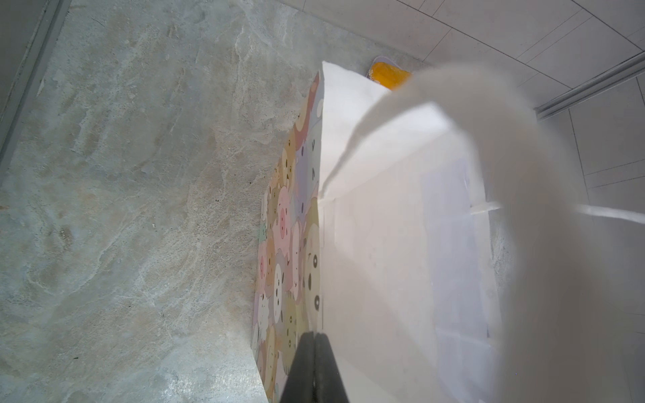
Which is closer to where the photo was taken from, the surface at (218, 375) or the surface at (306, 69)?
The surface at (218, 375)

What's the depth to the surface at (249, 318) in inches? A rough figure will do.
Approximately 13 in

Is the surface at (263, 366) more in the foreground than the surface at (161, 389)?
Yes

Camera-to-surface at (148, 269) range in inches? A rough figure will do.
Approximately 12 in

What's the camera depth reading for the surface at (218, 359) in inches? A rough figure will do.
Approximately 12 in

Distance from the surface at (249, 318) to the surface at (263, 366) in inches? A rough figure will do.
Approximately 5 in

